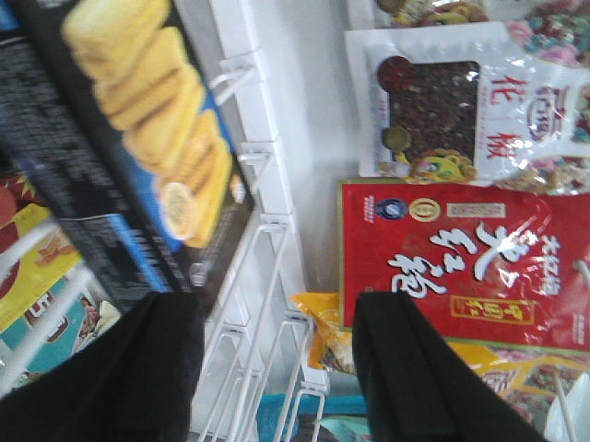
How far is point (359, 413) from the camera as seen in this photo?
2.015 feet

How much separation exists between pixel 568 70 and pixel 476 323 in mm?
226

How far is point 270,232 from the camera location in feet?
1.639

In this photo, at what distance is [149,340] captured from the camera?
93 millimetres

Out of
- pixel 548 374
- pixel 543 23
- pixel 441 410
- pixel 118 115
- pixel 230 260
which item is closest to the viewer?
pixel 441 410

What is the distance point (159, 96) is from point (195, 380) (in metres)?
0.103

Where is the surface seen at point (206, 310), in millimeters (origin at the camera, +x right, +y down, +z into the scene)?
(-41, 58, 248)

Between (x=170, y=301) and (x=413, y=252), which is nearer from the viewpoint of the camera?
(x=170, y=301)

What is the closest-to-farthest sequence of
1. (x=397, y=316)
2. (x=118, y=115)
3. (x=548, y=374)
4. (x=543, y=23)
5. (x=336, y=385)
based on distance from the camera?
(x=397, y=316)
(x=118, y=115)
(x=543, y=23)
(x=548, y=374)
(x=336, y=385)

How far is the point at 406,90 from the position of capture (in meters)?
0.339

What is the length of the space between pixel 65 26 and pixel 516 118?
1.007ft

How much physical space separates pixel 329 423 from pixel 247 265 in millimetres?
249

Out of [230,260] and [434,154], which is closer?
[230,260]

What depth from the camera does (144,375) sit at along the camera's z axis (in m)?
0.083

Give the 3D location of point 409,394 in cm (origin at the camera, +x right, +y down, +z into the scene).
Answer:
(2.2, 3.3, 7.8)

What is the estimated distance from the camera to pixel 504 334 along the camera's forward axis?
1.334ft

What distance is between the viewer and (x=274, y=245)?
51.2cm

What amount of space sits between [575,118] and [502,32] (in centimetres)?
8.4

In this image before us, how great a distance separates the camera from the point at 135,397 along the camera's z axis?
77mm

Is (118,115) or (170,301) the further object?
(118,115)

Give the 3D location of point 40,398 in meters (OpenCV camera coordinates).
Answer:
(-0.038, 0.030, 0.072)

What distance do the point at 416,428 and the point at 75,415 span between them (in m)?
0.051

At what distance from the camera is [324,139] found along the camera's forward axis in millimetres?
444
